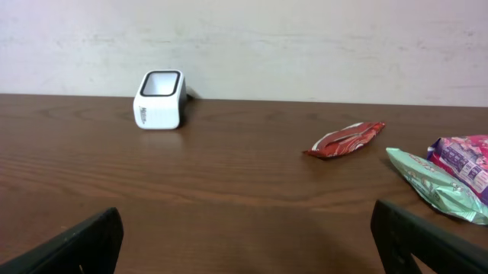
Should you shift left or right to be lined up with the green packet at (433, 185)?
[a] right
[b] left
a
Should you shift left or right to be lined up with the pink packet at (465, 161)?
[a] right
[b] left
a
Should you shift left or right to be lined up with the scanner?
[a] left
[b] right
a
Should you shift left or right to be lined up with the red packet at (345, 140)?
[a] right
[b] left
a
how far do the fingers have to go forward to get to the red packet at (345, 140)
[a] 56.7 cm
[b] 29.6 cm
b
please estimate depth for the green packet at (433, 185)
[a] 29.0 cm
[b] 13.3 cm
a
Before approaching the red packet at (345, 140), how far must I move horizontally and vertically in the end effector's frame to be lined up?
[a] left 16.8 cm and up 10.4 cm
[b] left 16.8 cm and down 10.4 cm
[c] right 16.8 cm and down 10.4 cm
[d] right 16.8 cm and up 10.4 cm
c
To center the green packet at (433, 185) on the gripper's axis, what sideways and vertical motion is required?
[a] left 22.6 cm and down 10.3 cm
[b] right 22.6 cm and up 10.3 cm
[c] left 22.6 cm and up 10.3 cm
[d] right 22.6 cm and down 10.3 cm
d
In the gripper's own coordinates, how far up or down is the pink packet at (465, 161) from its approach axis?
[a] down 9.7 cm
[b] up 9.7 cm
a
